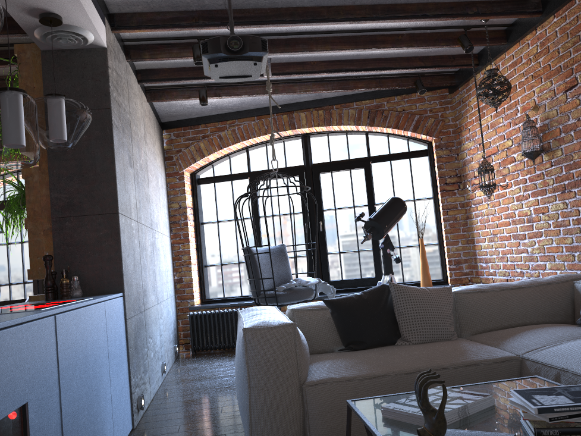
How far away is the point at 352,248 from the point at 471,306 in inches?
1590

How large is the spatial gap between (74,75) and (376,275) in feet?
12.7

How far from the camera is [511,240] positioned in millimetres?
4765

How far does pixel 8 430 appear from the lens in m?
1.57

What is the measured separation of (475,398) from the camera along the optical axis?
1702mm

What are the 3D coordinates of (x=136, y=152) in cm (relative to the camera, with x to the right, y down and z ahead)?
(-123, -52, 422)

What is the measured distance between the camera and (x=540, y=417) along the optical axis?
1.36 meters

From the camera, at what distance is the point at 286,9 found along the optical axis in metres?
3.75

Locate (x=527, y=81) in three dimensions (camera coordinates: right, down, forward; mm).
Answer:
(1941, -1116, 4326)

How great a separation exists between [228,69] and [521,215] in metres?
2.84

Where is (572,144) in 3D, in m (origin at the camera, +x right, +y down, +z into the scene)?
(2.05, -0.54, 3.82)

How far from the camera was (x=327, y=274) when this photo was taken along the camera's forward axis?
6.13 meters

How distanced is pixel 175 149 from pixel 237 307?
6.61 ft

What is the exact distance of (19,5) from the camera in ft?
9.22

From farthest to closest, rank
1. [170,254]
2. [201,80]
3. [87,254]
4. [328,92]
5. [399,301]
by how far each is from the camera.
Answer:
[170,254] → [328,92] → [201,80] → [87,254] → [399,301]

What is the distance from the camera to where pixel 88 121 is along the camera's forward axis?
2.92 m

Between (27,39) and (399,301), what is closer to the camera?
(399,301)

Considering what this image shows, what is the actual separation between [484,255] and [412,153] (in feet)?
4.78

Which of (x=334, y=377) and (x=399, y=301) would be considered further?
(x=399, y=301)

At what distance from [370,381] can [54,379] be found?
1.39 metres

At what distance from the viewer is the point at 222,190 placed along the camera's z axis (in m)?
44.1

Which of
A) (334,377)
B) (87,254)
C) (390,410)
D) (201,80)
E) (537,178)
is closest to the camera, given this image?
(390,410)

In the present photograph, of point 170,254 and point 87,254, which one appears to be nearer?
point 87,254
